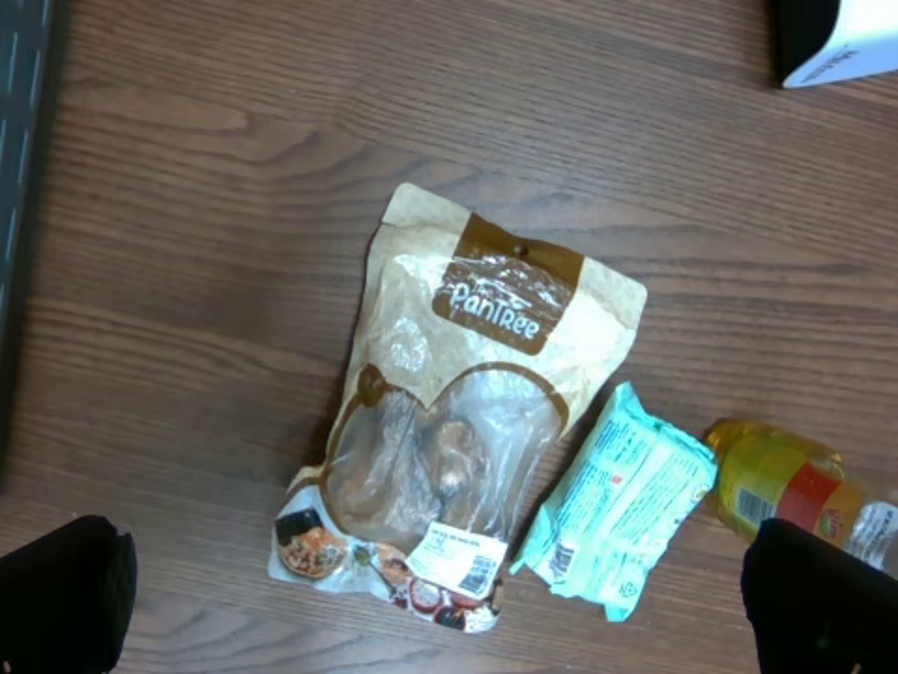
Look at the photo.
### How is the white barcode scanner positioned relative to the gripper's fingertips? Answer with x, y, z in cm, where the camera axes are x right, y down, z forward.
(21.0, -18.0, 19.8)

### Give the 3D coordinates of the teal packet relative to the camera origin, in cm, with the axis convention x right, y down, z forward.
(12.1, 7.8, 33.6)

